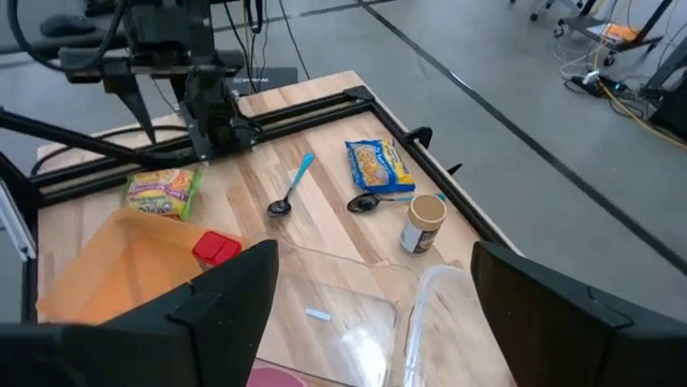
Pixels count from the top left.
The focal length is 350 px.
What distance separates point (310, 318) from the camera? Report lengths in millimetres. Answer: Approximately 550 millimetres
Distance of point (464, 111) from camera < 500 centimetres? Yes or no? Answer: Yes
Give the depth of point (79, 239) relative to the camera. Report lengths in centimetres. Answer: Approximately 61.3 centimetres
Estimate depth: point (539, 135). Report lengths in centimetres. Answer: Approximately 227.5 centimetres
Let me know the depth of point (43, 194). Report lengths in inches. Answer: Approximately 25.9 inches
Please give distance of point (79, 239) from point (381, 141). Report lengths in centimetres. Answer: Approximately 60.3 centimetres
